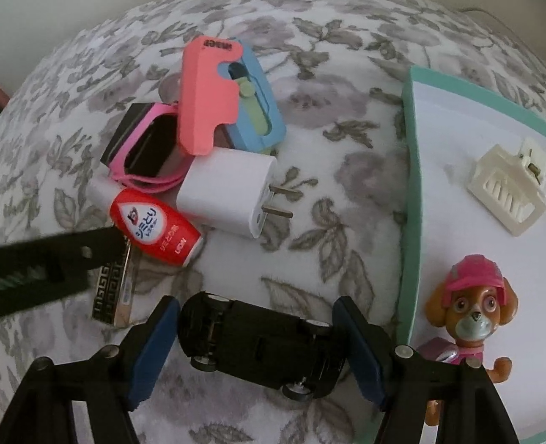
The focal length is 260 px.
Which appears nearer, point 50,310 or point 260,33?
point 50,310

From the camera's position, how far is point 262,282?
13.4 cm

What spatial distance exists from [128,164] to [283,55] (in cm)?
14.7

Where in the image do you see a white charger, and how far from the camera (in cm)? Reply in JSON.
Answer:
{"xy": [229, 194], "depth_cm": 12.4}

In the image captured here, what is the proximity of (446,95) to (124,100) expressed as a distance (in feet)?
0.932

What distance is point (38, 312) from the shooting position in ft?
0.469

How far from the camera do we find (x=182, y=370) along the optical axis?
12.1 cm

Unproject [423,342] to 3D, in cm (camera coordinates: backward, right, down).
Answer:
(-10.8, 7.9, 6.1)

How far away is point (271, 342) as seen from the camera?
9.3cm

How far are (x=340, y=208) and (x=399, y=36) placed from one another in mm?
208

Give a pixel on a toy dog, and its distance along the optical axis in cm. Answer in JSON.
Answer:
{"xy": [470, 313], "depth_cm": 8.2}

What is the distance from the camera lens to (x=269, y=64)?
183mm

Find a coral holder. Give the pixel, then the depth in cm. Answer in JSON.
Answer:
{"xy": [207, 97], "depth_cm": 12.3}

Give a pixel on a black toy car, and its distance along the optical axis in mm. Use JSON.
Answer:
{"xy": [262, 344], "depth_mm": 93}

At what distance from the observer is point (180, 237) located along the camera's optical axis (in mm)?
128

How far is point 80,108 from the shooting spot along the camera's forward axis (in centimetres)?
22.3

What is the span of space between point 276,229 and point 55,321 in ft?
0.608

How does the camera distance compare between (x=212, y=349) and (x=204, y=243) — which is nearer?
(x=212, y=349)

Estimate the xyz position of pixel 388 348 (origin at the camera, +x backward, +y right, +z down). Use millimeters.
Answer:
(-74, 39, 42)

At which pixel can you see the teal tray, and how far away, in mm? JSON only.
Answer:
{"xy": [412, 186], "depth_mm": 120}

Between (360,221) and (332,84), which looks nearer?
(360,221)

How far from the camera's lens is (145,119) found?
12.8 cm
